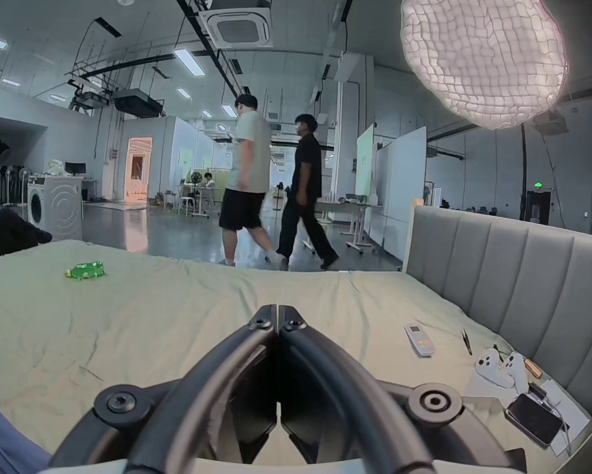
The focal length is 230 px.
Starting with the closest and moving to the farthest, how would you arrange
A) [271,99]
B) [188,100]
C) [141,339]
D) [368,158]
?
[141,339] < [368,158] < [188,100] < [271,99]

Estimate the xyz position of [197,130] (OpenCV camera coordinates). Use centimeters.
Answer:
(-331.7, -351.9, 661.6)

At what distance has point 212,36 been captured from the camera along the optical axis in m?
2.434

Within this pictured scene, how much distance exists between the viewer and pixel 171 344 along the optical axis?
0.450 metres

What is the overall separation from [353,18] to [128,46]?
18.520 feet

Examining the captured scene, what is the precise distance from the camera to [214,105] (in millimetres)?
6560

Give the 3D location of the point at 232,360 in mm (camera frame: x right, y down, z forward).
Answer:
(-21, 43, 69)

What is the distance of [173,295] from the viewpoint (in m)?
0.674

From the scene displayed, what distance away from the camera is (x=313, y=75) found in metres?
5.811

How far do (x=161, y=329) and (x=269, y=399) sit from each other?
546 mm

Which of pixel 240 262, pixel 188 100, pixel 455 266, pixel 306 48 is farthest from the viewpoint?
pixel 188 100

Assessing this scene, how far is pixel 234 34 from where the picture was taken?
244.7 cm

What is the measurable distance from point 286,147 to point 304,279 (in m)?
6.702

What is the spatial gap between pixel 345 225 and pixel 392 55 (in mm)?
4901

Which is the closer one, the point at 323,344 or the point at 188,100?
the point at 323,344

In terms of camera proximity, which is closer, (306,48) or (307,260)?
(307,260)

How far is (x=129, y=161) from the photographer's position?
5.875 meters

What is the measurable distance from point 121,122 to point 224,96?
146.94 inches

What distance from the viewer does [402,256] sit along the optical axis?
2.892 m

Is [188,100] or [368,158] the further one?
[188,100]

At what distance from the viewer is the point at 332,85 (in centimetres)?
582.4

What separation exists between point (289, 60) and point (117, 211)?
631.4 cm

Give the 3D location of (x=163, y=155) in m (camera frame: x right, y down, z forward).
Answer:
(-4.151, -2.464, 6.022)
